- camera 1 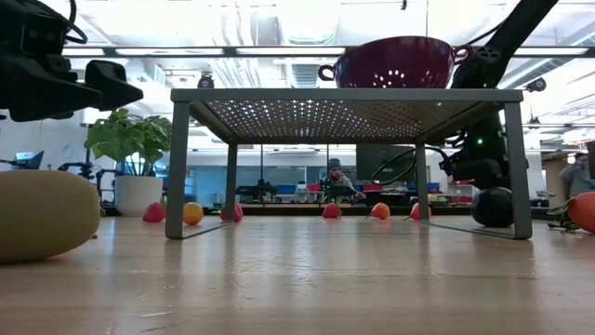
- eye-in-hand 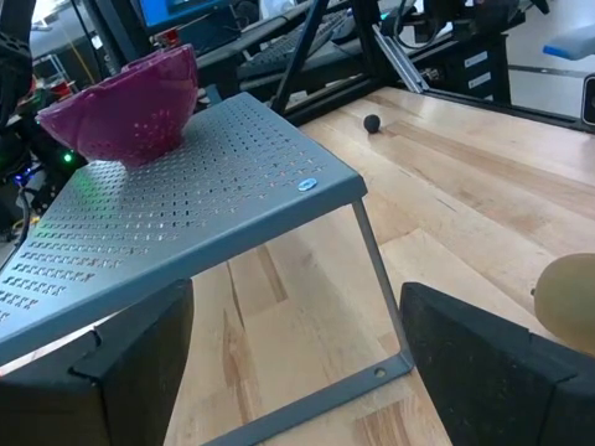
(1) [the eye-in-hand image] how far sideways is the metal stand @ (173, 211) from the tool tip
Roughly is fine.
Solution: For the metal stand @ (173, 211): 6 centimetres left.
